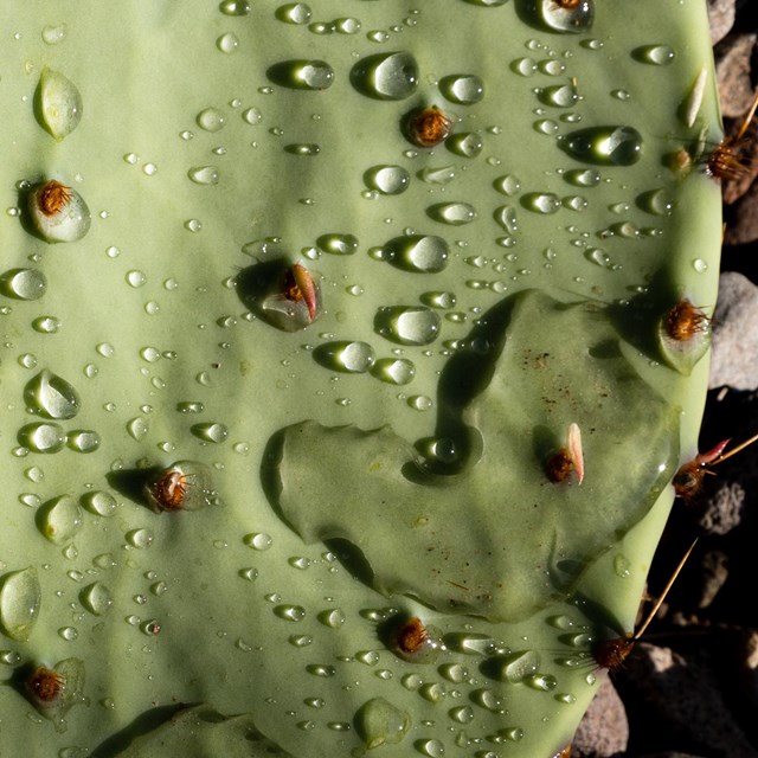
| the water droplet seen at (604, 145) end-to-end length | 1.4 cm |
| the small water droplet seen at (386, 76) tip-to-tip length | 1.2 cm |
